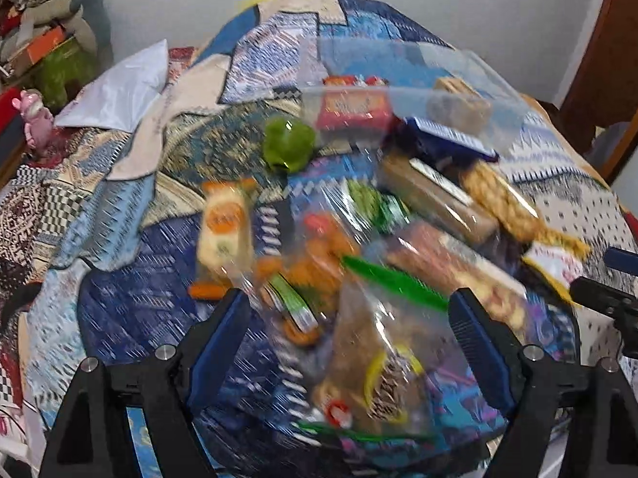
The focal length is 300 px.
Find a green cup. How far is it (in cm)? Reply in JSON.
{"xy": [287, 142], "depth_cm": 25.9}
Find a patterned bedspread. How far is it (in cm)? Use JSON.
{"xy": [123, 287], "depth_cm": 19.4}
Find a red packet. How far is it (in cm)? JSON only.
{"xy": [353, 108], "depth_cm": 27.2}
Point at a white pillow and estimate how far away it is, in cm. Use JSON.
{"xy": [123, 94], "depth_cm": 62.9}
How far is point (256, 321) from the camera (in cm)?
18.5
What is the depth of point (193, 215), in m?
0.237
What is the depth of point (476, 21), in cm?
134.9
